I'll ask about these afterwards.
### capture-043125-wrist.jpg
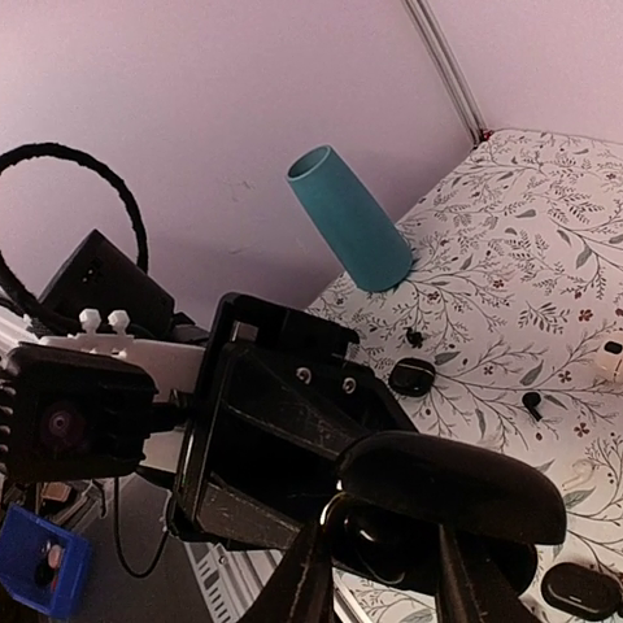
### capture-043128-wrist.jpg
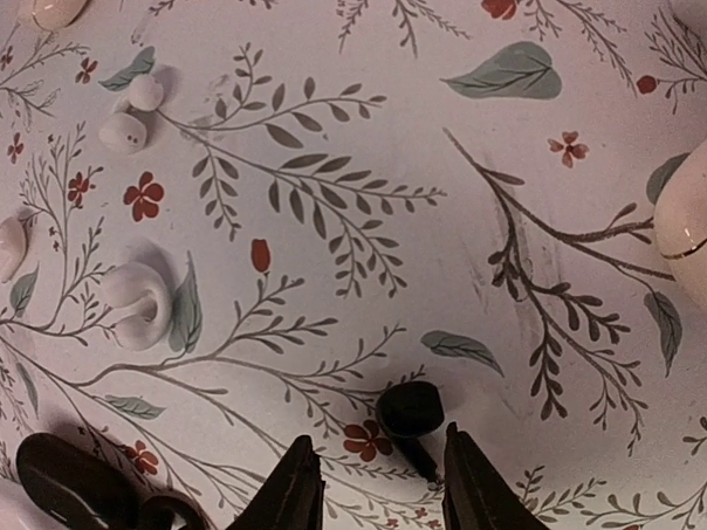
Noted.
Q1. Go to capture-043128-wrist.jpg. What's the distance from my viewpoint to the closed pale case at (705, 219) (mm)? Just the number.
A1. 76

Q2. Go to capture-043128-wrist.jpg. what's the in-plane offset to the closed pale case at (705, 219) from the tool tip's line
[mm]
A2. 81 right; 61 up

